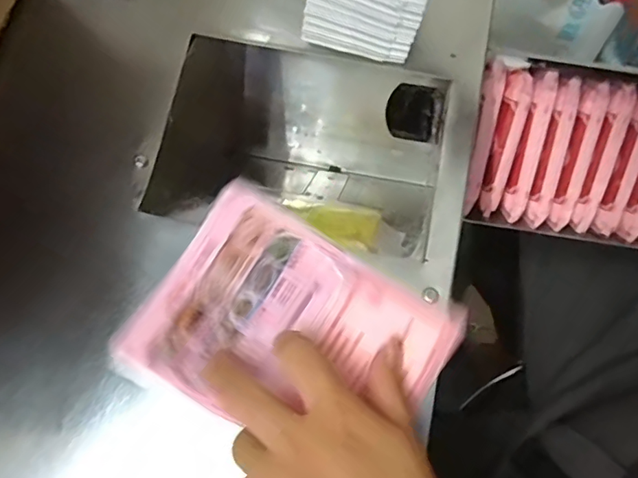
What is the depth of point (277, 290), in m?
0.28
